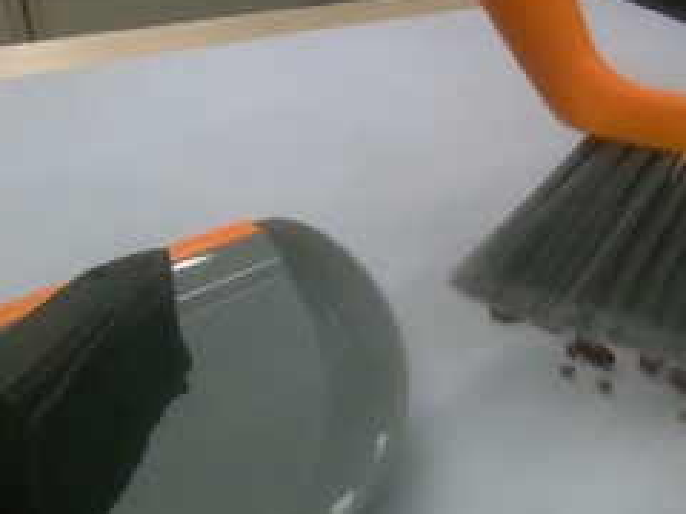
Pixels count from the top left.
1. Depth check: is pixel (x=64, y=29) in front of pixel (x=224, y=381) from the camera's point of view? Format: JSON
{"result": false}
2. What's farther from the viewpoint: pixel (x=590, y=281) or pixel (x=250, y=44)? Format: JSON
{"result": "pixel (x=250, y=44)"}
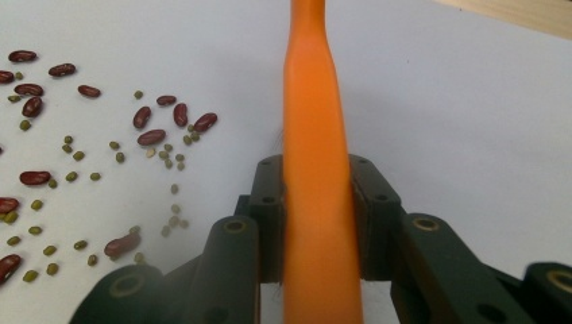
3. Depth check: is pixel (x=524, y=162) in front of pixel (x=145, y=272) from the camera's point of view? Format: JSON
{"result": false}
